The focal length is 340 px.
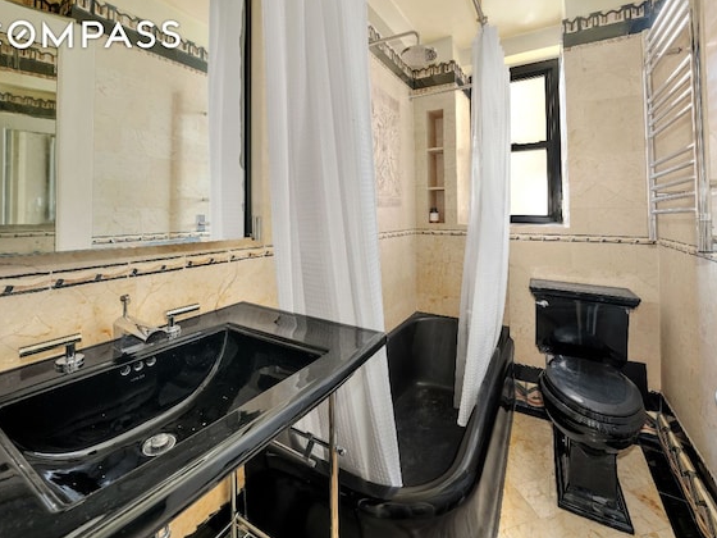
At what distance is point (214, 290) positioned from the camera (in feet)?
3.63

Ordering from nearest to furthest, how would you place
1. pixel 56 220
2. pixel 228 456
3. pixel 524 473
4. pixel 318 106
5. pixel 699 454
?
pixel 228 456 < pixel 56 220 < pixel 318 106 < pixel 699 454 < pixel 524 473

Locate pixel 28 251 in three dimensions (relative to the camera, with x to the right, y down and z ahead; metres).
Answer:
(-0.70, -0.04, 0.73)

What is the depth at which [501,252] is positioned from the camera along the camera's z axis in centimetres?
178

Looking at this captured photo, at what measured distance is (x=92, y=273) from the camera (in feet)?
2.74

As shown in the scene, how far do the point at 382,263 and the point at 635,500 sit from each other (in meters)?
1.64

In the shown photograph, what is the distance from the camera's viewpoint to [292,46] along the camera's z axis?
1018 mm

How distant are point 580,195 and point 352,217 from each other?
1739 millimetres

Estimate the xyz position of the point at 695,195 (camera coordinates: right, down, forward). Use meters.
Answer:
(1.20, -0.26, 1.21)

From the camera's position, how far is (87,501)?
38 cm

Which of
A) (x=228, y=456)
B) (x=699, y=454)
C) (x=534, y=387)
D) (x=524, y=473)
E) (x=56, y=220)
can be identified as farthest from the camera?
(x=534, y=387)

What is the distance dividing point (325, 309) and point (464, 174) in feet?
6.17

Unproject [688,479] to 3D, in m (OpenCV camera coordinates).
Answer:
(1.40, 0.90, 1.44)

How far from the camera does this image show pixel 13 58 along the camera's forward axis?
0.73 metres

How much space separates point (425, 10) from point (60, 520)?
8.57ft

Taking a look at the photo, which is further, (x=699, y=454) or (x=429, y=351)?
(x=429, y=351)

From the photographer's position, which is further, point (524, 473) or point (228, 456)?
point (524, 473)

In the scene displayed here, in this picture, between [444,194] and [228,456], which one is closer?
[228,456]

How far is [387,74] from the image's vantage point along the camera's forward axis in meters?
2.19

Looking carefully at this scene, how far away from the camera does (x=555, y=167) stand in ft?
7.73

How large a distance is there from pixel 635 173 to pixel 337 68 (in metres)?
1.85

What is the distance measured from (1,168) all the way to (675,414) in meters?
2.66

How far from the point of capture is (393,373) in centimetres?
209
